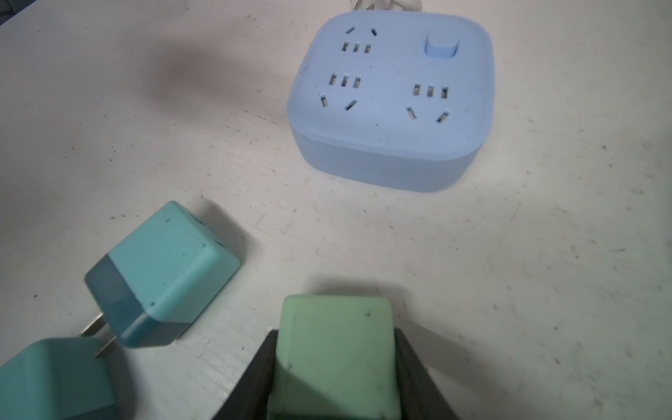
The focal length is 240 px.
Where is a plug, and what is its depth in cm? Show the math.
Location: (155, 282)
Edges: (112, 248), (189, 324)
Size in pixels = √((189 - 112)² + (324 - 248)²) = 108 px
True size ≈ 4.4 cm
Distance from the camera = focal length · true size / size in pixels = 240 · 4.4 / 108 = 9.8 cm
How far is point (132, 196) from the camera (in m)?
0.143
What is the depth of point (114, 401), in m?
0.097
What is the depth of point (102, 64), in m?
0.203
